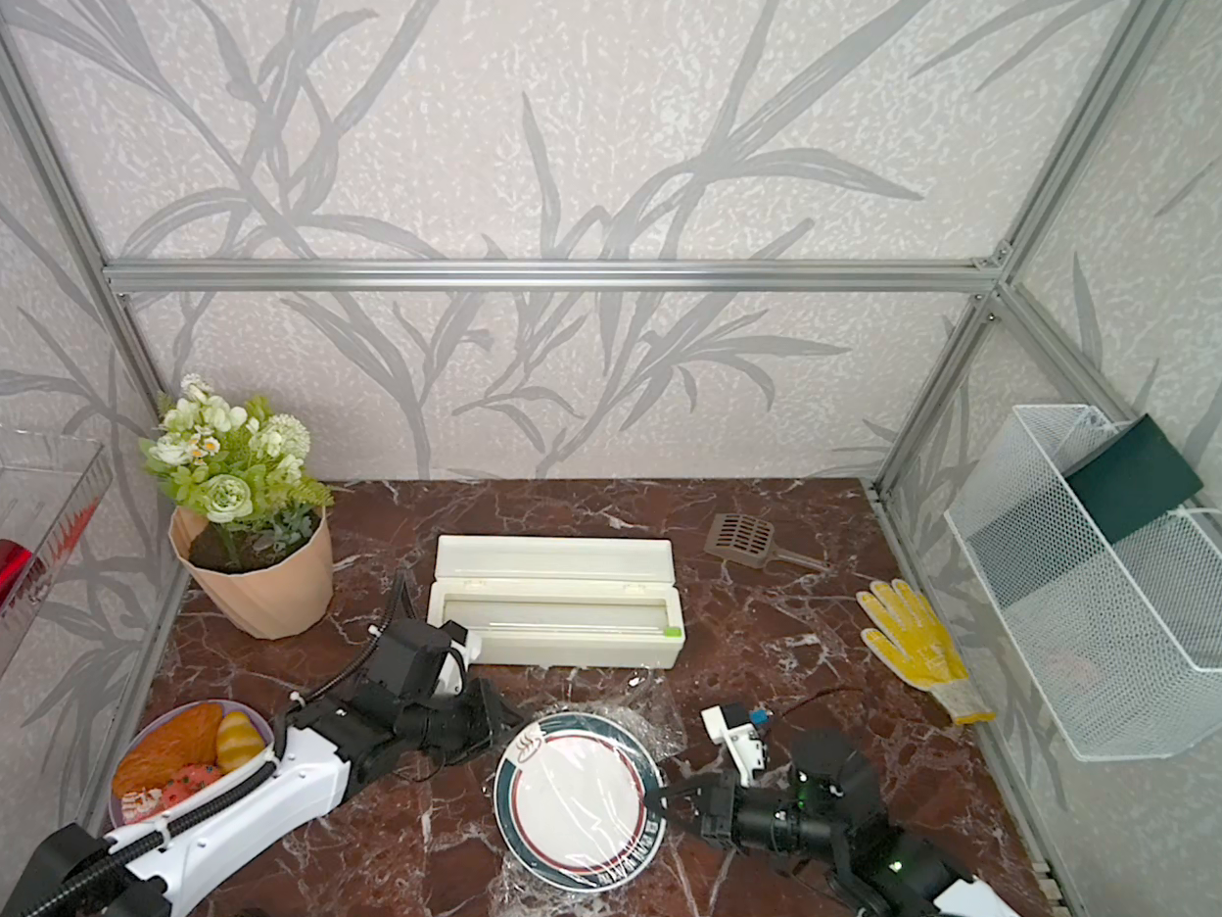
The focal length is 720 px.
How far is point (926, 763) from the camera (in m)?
0.919
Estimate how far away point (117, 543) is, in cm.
103.4
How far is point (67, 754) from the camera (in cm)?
92.1
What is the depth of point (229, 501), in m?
0.831
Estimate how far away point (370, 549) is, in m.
1.148
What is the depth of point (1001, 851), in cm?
85.2
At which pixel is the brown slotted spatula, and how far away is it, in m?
(748, 541), 1.122 m
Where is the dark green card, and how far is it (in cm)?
(1134, 477), 74.2 cm
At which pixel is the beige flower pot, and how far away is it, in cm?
(288, 597), 91.7 cm
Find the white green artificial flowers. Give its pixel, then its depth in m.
(233, 470), 0.856 m
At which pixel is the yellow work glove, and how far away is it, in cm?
(916, 646), 102.4 cm
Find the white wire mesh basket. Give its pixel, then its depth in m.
(1161, 650), 0.613 m
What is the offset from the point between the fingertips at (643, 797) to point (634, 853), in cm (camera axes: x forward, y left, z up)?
-3.1, 1.6, -4.5
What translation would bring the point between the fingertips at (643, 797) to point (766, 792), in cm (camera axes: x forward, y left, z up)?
-6.2, -10.7, 2.7
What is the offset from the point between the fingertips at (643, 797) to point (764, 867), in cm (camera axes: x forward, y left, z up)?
8.2, -15.5, -11.0
